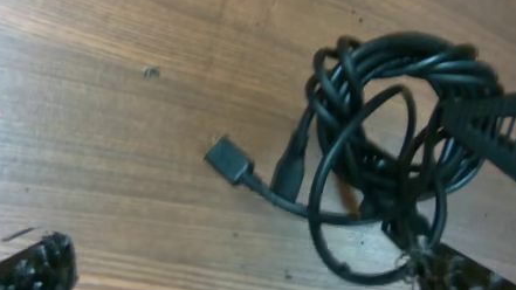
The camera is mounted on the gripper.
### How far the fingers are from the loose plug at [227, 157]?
About 17.5 cm straight-line.

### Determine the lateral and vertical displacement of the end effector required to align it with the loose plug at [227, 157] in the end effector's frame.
Go 1.8 cm to the left and 6.8 cm down.

